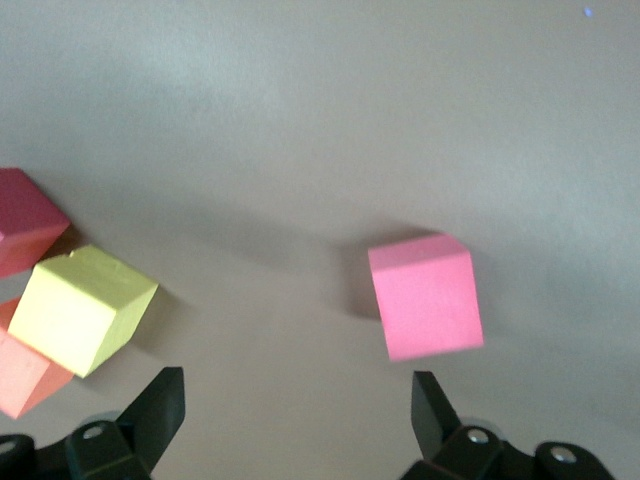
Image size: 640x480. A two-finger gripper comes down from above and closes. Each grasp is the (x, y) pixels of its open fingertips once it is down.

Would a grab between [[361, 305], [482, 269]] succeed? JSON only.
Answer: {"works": true}

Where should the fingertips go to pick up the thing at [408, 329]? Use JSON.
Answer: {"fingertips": [[363, 302], [481, 279]]}

